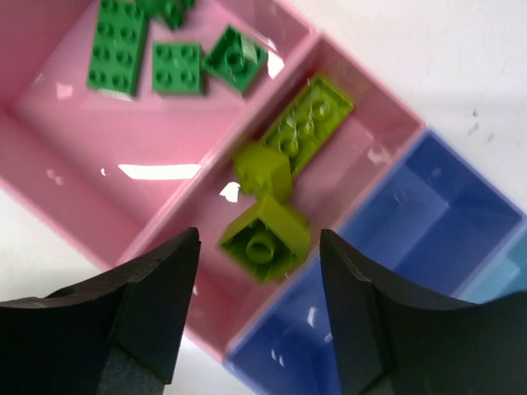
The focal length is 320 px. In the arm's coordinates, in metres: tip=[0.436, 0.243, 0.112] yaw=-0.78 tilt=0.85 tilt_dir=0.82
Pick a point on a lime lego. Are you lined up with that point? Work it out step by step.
Lime lego: at (265, 239)
Where the gripper would land if lowered straight down: (264, 223)
Error right in the picture ~ 0.001 m
Error up in the picture ~ -0.008 m
Picture right, in the arm's axes = (cos(yaw), sin(yaw)) = (cos(-0.78), sin(-0.78)) = (0.711, -0.703)
Picture up, in the arm's axes = (-sin(yaw), cos(yaw)) = (0.703, 0.711)
Move = error right * picture right + error up * picture up = 0.001 * (0.711, -0.703) + (-0.008) * (0.703, 0.711) = (-0.005, -0.006) m
Target = tip + move = (0.436, 0.243) + (-0.005, -0.006) = (0.431, 0.237) m
Length of the move = sqrt((-0.005)**2 + (-0.006)**2) = 0.008 m
Lined up (within 0.02 m)? 0.008 < 0.02, so yes
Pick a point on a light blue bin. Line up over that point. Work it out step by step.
Light blue bin: at (510, 276)
Where the gripper would land if lowered straight down: (264, 223)
Error right in the picture ~ 0.182 m
Error up in the picture ~ -0.043 m
Picture right, in the arm's axes = (cos(yaw), sin(yaw)) = (cos(-0.78), sin(-0.78)) = (0.711, -0.703)
Picture up, in the arm's axes = (-sin(yaw), cos(yaw)) = (0.703, 0.711)
Move = error right * picture right + error up * picture up = 0.182 * (0.711, -0.703) + (-0.043) * (0.703, 0.711) = (0.099, -0.159) m
Target = tip + move = (0.436, 0.243) + (0.099, -0.159) = (0.535, 0.084) m
Length of the move = sqrt(0.099**2 + (-0.159)**2) = 0.187 m
Lined up already (within 0.02 m)? 0.187 >= 0.02, so no
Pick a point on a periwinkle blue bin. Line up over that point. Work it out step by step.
Periwinkle blue bin: at (412, 231)
Where the gripper would land if lowered straight down: (264, 223)
Error right in the picture ~ 0.107 m
Error up in the picture ~ -0.010 m
Picture right, in the arm's axes = (cos(yaw), sin(yaw)) = (cos(-0.78), sin(-0.78)) = (0.711, -0.703)
Picture up, in the arm's axes = (-sin(yaw), cos(yaw)) = (0.703, 0.711)
Move = error right * picture right + error up * picture up = 0.107 * (0.711, -0.703) + (-0.010) * (0.703, 0.711) = (0.069, -0.082) m
Target = tip + move = (0.436, 0.243) + (0.069, -0.082) = (0.505, 0.161) m
Length of the move = sqrt(0.069**2 + (-0.082)**2) = 0.107 m
Lined up already (within 0.02 m)? 0.107 >= 0.02, so no
